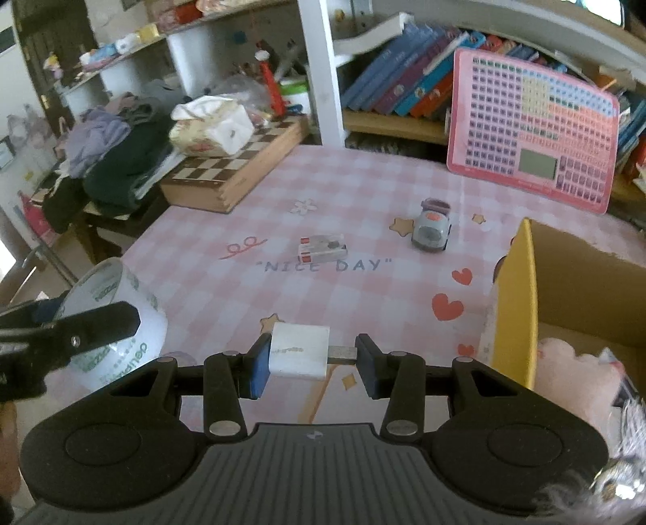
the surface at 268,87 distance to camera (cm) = 52.2
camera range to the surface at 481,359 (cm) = 22.1
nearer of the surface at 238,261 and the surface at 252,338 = surface at 252,338
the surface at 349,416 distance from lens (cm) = 22.9
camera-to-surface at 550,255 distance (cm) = 19.3
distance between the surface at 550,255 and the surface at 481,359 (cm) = 10.7
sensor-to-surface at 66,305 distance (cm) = 16.0
